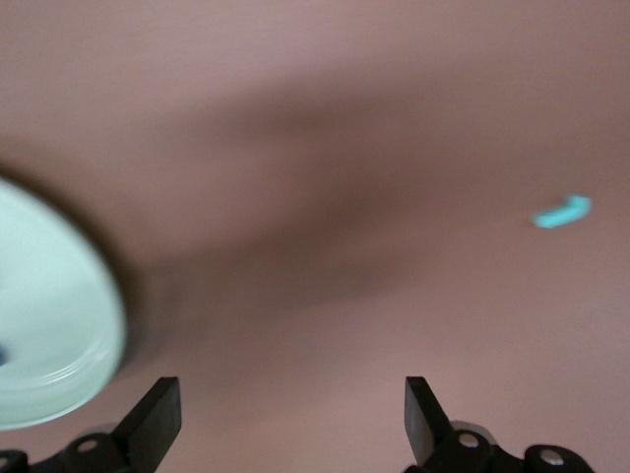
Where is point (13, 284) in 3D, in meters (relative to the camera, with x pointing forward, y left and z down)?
(0.247, 0.199, 0.028)

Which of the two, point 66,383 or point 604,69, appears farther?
point 66,383

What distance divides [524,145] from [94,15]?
261 mm

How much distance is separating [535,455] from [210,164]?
0.686ft

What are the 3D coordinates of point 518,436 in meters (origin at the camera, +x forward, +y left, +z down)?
(0.369, -0.195, 0.190)

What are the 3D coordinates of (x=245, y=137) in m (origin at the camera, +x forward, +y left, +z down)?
(0.228, 0.043, -0.062)

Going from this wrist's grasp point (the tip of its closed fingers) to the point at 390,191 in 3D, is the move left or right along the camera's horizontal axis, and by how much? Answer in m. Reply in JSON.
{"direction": "right", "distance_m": 0.058}

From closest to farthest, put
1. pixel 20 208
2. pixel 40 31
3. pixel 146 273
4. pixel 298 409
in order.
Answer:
pixel 40 31 < pixel 20 208 < pixel 146 273 < pixel 298 409

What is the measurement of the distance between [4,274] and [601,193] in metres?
0.406

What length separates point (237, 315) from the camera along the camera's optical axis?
281 mm

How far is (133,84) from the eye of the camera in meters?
0.211

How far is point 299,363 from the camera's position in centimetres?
30.4

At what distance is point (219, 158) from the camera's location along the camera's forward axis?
23.2 cm

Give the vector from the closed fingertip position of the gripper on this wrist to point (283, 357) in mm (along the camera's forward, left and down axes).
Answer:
(136, 17, 29)

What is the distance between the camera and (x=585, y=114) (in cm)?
24.1

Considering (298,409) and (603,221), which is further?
(298,409)

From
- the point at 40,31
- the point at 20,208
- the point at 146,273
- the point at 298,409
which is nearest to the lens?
the point at 40,31

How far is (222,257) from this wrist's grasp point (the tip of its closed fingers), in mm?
121

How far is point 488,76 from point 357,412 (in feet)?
0.916

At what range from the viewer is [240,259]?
0.262 metres

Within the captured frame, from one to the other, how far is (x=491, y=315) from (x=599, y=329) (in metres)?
0.103

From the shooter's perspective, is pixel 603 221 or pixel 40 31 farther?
pixel 603 221

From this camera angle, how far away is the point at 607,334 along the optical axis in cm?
32.3

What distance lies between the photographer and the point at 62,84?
207mm

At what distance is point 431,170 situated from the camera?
0.247 m

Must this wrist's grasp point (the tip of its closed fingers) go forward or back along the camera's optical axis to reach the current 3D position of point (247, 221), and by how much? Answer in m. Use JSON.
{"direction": "forward", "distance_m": 0.086}

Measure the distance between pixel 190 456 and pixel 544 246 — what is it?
1.129ft
